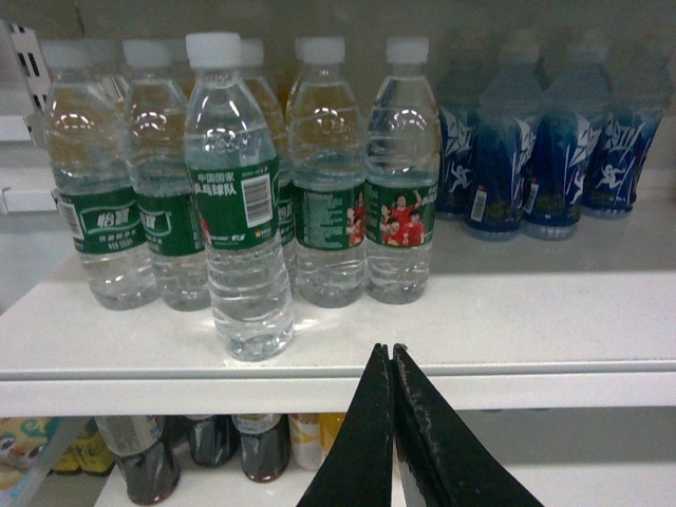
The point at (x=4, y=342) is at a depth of 0.354m.
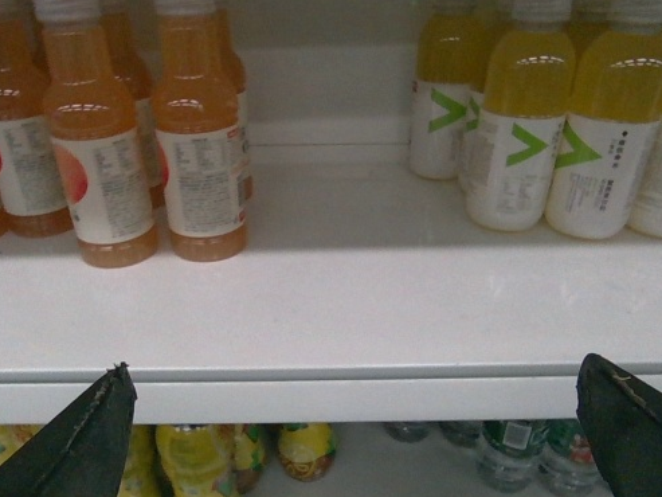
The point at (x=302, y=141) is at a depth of 0.599m.
